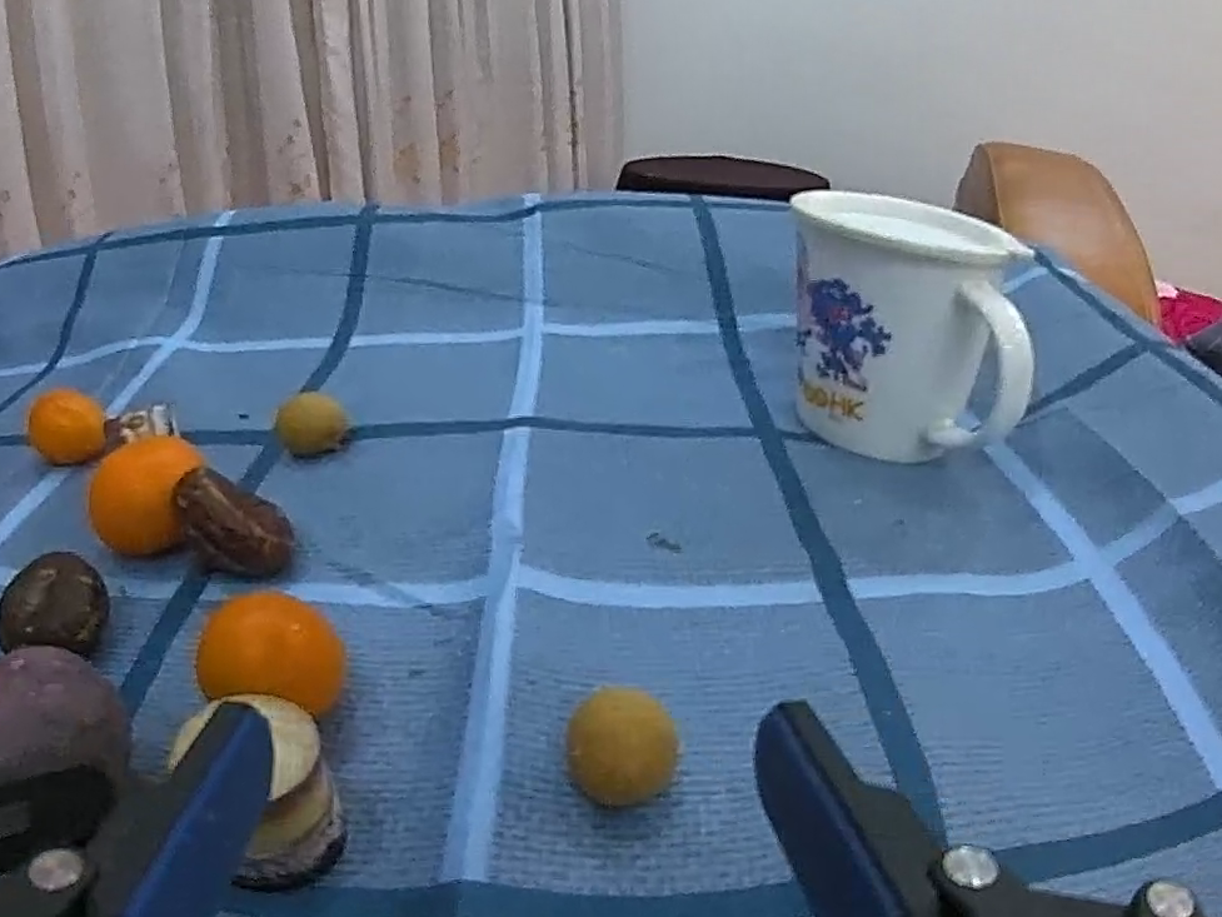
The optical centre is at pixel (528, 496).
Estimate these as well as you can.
so where's the white mug relative to the camera? x, y, z please, in m, axes x forward, y left, z up. (0.248, -0.146, 0.078)
